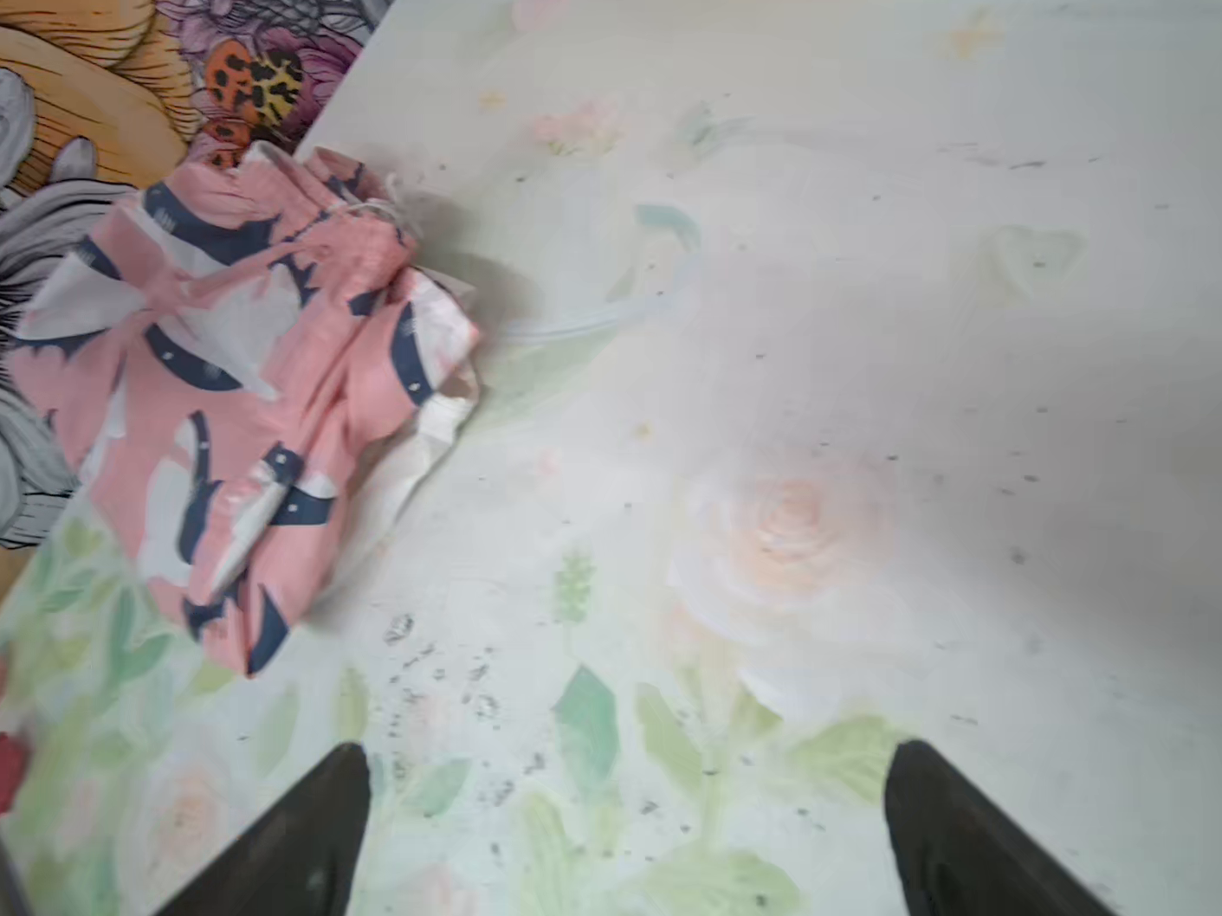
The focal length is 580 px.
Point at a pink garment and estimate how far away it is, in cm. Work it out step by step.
Location: (237, 338)
Edge pixels: (92, 501), (427, 276)
Apparent span = sqrt((427 - 92)**2 + (501 - 276)**2) = 404 px
True span ~ 24.1 cm
Depth = focal length * true span / apparent span = 580 * 24.1 / 404 = 34.6 cm
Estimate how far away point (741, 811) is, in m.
0.230
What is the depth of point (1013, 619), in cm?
21.9
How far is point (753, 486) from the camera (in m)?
0.273
